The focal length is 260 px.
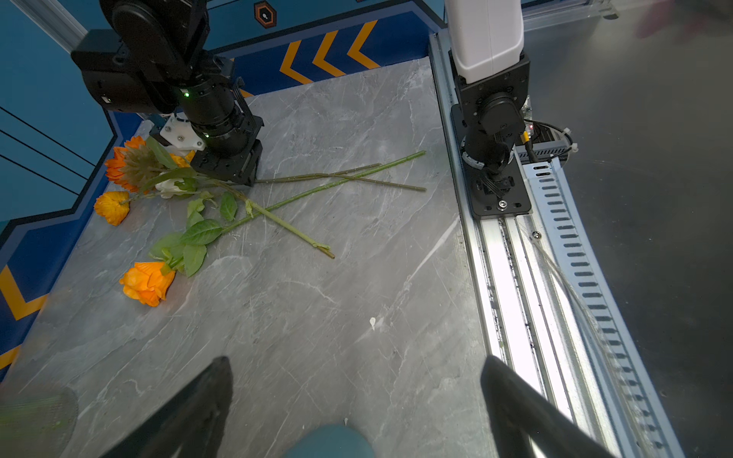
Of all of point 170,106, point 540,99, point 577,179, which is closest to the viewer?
point 170,106

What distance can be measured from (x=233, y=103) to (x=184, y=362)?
32.5 centimetres

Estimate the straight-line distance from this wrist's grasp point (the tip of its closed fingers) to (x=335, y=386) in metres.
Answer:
0.234

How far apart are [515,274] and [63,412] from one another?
60.4 cm

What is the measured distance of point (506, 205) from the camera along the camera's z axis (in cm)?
32.9

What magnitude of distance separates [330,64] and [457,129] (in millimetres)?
353

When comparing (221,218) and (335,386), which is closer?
(335,386)

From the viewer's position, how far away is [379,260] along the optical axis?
347 millimetres

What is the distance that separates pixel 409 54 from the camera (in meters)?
0.569

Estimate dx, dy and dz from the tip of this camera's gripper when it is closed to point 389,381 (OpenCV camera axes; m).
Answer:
(0.036, 0.111, 0.189)

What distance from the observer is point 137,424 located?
32.2 cm

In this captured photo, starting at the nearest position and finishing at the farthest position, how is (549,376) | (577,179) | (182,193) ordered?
(549,376) < (577,179) < (182,193)

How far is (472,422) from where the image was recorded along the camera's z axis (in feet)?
0.829

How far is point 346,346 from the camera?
12.15 inches

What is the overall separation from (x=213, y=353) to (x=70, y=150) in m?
0.551

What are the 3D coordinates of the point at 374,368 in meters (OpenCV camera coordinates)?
(0.019, 0.154, 0.292)

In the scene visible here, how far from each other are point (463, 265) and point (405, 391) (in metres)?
0.151

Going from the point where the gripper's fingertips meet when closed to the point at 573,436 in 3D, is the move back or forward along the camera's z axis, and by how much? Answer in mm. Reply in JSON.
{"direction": "back", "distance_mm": 34}

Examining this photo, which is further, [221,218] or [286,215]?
[221,218]

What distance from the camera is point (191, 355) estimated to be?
1.136ft

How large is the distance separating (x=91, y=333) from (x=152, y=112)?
35.4 cm

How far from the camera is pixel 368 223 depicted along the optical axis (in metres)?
0.375

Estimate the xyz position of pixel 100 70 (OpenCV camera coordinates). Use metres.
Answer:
(-0.248, -0.140, 0.248)

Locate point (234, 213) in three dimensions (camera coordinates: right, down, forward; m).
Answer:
(-0.201, -0.016, 0.419)

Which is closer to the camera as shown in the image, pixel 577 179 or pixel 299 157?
pixel 577 179

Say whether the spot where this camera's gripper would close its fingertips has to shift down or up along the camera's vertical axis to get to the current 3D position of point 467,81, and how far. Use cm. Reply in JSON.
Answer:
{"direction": "up", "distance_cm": 18.3}

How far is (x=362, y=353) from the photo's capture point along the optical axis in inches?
11.87
